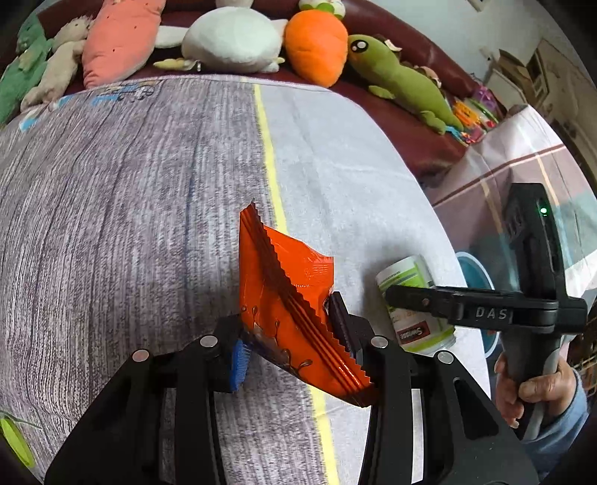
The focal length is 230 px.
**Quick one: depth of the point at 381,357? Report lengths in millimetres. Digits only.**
69

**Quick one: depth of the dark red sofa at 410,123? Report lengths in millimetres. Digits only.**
671

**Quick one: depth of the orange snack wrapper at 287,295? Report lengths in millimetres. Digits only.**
83

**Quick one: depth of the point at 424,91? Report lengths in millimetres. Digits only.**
617

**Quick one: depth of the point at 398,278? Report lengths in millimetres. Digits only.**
176

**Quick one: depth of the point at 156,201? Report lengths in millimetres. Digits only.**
187

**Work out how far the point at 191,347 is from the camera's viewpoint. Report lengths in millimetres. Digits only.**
71

